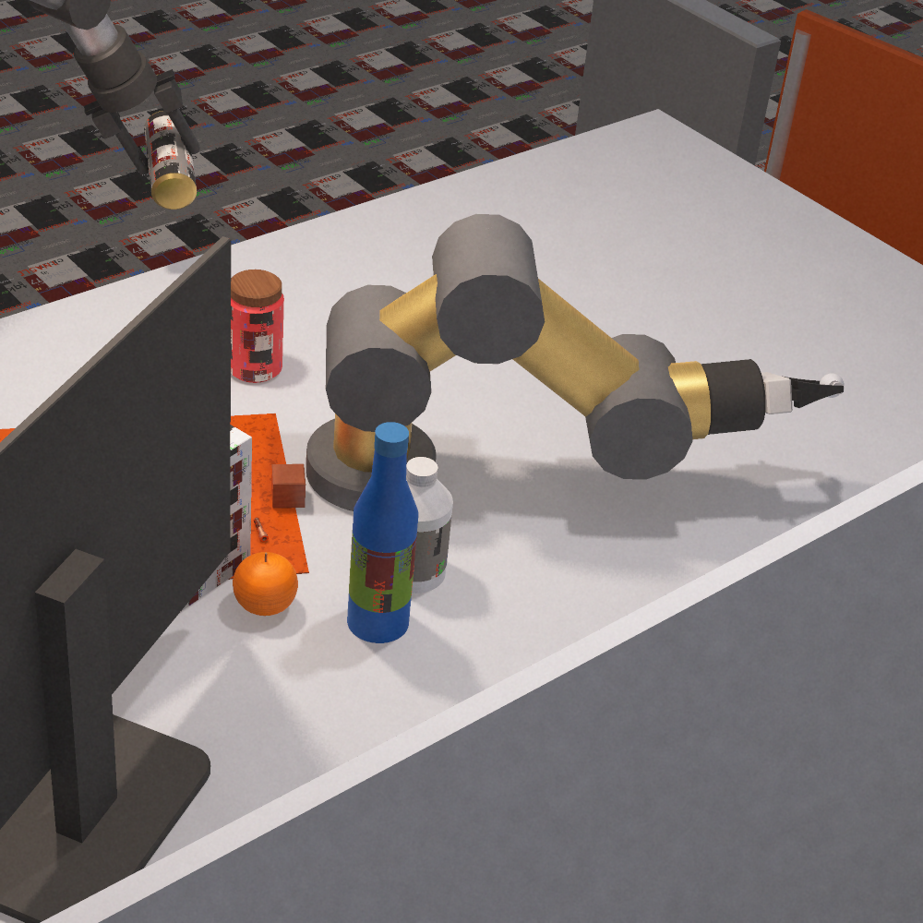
Input: Is the block @ <288, 485> set back farther from the camera than the surface at <106, 757>? True or false?
Output: true
Input: What's the camera depth reading for the bottle @ <383, 544>?
Output: roughly 1.61 metres
Input: How far away from the viewer does the can @ <168, 163> sit?
Output: roughly 2.07 metres
Input: What's the distance to the jar @ <257, 326> from the camera position?
Output: roughly 1.95 metres
Input: Report the point-to-point distance between the bottle @ <383, 544> and the jar @ <257, 326>.
Output: roughly 0.43 metres
Input: At what distance from the camera does the surface at <212, 333> appear?
Output: roughly 1.46 metres
Input: How much distance separates the camera from the surface at <833, 809>?
Output: roughly 1.78 metres
